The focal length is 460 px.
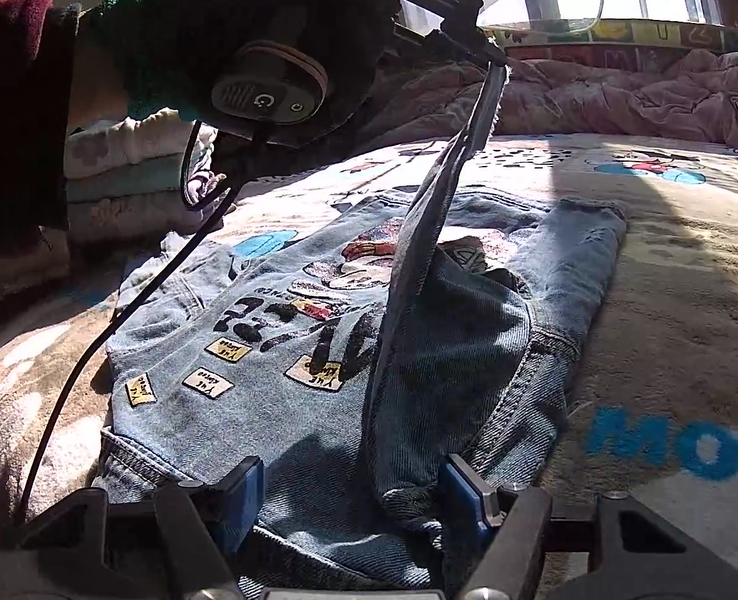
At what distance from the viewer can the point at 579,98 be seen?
125.2cm

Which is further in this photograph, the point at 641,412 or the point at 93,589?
the point at 641,412

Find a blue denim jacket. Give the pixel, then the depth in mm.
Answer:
[295, 335], 251 mm

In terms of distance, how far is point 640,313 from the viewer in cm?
23.2

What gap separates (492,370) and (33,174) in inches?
7.40

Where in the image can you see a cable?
[107,333]

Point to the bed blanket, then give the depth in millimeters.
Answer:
[697,321], 212 millimeters

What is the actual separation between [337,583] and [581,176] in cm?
62.2

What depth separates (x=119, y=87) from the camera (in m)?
0.160

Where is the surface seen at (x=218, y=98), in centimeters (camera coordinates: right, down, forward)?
(-6.2, -8.7, 17.7)

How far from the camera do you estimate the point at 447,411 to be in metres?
0.171

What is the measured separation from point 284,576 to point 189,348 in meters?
0.176

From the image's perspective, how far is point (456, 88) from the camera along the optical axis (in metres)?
1.548

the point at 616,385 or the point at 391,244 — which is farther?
the point at 391,244

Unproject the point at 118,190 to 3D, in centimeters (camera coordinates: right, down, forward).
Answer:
(-34.8, -16.4, 57.4)

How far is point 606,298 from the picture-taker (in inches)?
9.94

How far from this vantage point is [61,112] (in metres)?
0.125

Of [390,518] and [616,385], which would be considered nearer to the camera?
[390,518]

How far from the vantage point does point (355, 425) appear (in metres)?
0.181

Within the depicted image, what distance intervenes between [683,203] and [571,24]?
138.3 centimetres
